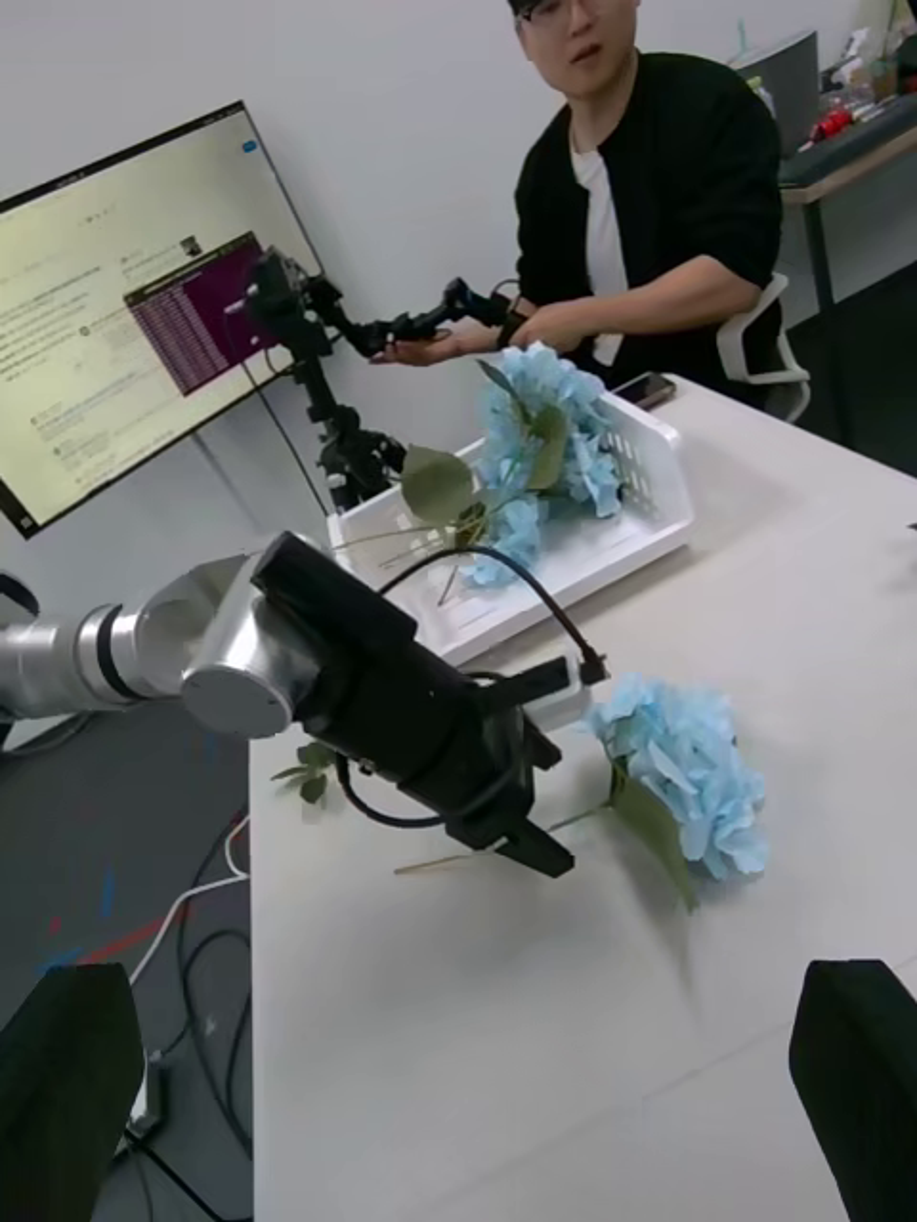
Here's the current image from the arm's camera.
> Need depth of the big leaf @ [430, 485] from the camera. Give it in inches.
36.6 in.
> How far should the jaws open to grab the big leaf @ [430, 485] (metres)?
0.087 m.
